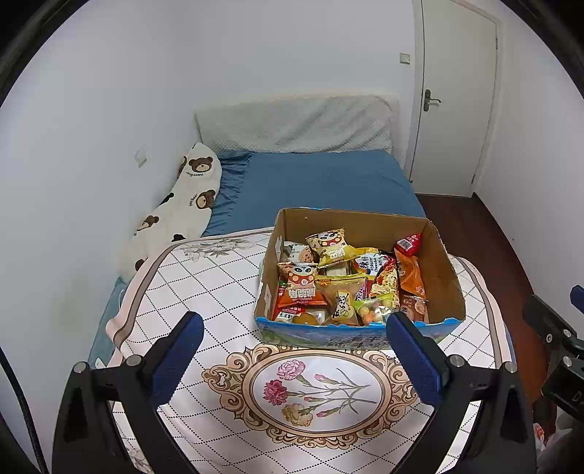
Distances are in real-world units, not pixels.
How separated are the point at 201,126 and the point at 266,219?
114.1 centimetres

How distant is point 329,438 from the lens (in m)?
0.27

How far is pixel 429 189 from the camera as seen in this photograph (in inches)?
73.83

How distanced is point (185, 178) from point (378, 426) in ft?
5.04

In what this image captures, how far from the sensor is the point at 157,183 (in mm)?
1177

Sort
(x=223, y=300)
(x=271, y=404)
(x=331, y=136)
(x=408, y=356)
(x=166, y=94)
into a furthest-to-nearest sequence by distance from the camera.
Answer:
1. (x=331, y=136)
2. (x=166, y=94)
3. (x=223, y=300)
4. (x=271, y=404)
5. (x=408, y=356)

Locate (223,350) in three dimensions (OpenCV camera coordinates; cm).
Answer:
(-12.4, 18.4, 35.6)

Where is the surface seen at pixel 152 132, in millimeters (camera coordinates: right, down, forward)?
(-882, -735, 1058)

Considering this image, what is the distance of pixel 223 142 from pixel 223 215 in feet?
2.73

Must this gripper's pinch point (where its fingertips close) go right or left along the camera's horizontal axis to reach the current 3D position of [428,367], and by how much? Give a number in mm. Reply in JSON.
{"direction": "right", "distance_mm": 52}

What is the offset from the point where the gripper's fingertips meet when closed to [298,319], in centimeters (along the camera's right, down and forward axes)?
(1.1, 8.7, 23.6)

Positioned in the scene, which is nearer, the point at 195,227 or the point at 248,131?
the point at 195,227

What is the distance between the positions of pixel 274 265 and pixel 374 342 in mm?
227

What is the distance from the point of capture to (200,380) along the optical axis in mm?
321

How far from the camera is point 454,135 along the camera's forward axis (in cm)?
140.4

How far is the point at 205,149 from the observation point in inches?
57.43

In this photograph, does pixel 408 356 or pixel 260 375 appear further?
pixel 260 375

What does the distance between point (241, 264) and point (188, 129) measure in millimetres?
1534

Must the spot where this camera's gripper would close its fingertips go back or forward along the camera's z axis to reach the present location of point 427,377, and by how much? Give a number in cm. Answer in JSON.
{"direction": "back", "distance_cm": 6.7}

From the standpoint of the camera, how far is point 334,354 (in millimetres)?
352

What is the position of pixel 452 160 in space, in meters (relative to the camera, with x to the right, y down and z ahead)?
(1.533, -0.842, 1.596)

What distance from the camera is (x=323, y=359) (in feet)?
1.14

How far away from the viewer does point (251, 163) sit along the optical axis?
5.103 feet

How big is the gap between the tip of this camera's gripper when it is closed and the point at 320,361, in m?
0.27

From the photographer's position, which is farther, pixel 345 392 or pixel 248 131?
pixel 248 131

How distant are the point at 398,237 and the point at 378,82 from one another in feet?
4.88

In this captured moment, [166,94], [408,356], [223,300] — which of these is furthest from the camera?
[166,94]
